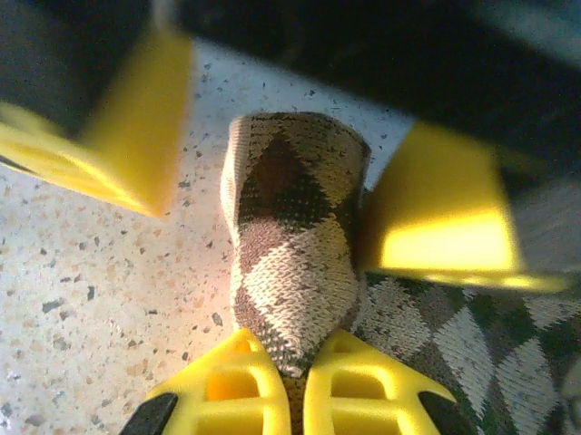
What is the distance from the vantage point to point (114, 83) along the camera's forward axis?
4.1 cm

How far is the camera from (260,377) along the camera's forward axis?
0.229 feet

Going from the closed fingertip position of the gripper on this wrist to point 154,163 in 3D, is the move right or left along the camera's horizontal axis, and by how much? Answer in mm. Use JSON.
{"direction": "left", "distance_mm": 27}

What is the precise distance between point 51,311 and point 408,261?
0.326ft

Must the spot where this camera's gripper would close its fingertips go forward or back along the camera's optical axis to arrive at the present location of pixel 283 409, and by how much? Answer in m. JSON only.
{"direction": "back", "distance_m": 0.035}

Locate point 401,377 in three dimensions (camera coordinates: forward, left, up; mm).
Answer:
(67, -21, -30)

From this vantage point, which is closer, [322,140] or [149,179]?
[149,179]

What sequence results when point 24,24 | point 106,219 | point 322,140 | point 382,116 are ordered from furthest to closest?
point 382,116
point 106,219
point 322,140
point 24,24

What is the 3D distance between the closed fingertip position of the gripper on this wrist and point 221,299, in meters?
0.033

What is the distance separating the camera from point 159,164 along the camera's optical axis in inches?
2.70

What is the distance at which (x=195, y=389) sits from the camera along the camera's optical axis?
0.210ft

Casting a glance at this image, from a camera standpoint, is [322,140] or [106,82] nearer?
[106,82]

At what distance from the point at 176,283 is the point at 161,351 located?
2.1 cm

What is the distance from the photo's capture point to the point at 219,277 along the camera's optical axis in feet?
0.382

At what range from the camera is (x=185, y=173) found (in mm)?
126

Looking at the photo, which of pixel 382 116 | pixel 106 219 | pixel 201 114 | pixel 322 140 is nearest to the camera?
pixel 322 140

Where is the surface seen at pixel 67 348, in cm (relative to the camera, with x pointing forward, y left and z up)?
(9.9, 6.3, -3.6)

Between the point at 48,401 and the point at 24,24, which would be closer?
the point at 24,24

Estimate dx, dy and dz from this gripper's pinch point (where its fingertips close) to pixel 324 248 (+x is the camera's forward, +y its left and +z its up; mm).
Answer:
(-6, -7, 28)

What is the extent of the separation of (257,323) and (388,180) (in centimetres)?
4.8

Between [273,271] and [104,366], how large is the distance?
0.194 ft

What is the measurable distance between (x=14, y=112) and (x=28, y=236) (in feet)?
0.304

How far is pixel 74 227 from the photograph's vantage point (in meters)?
0.111

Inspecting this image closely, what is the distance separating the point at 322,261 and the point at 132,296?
6.2 cm

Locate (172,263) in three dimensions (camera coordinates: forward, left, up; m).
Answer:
(0.114, 0.039, -0.014)

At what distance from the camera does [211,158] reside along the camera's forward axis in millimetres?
130

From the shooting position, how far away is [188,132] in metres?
0.131
